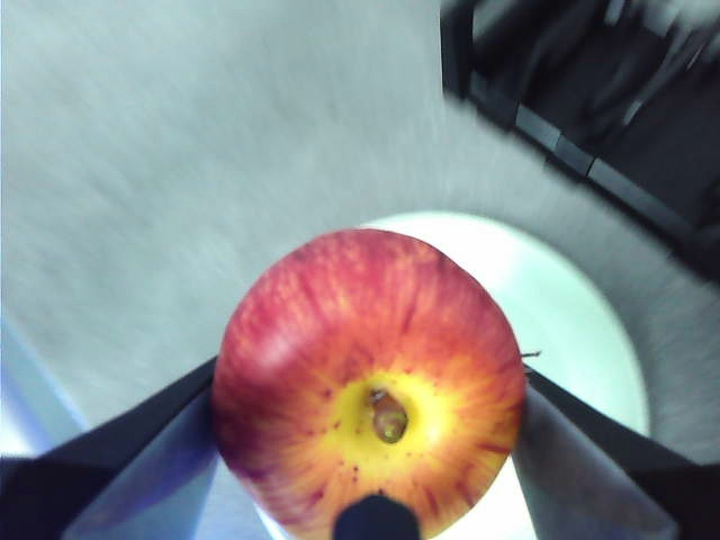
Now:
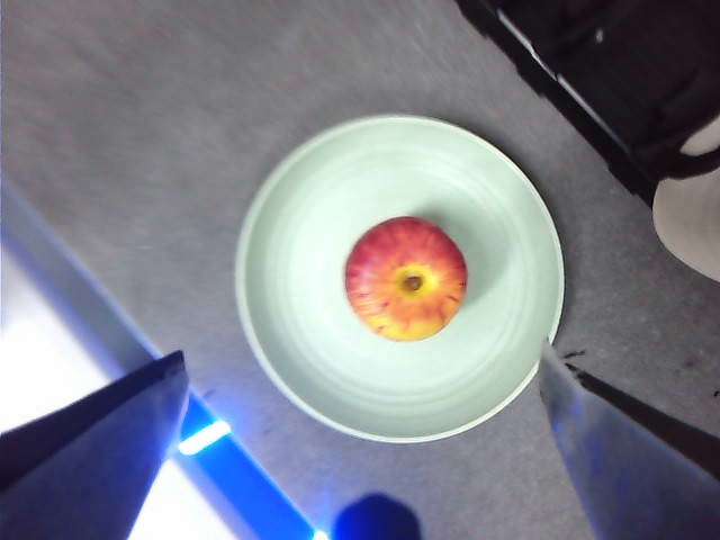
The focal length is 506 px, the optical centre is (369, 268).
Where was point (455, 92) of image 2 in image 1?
[481, 193]
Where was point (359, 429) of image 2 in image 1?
out of view
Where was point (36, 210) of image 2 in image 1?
[33, 347]
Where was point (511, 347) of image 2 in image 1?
hidden
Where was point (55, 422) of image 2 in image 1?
on the gripper
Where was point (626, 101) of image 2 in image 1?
[678, 185]
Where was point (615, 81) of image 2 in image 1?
[661, 166]
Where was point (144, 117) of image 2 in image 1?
[156, 243]
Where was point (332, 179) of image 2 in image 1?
hidden
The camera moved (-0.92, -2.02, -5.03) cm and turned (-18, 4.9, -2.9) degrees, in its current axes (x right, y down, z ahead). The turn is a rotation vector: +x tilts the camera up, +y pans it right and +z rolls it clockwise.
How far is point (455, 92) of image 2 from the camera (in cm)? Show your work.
Match in image 1: (481, 193)
Lens distortion: small
With the camera's turn undone = (481, 193) rotated by (18, -4.9, 2.9) degrees = (453, 25)
Disparity in y = 25 - 92 = -67 px
Pixels from centre = 25 - 268 = -243 px
Depth = (focal length * move down - pixels from centre * move ahead) / disparity = (506 * (-2.02) - (-243) * (-5.03)) / (-67) = (-1022.12 - 1222.29) / (-67) = -2244.41 / (-67) = 33.5 cm
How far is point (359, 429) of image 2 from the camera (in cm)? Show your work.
Match in image 1: out of view, so can't triangulate
Depth by eye ≈ 31.6 cm
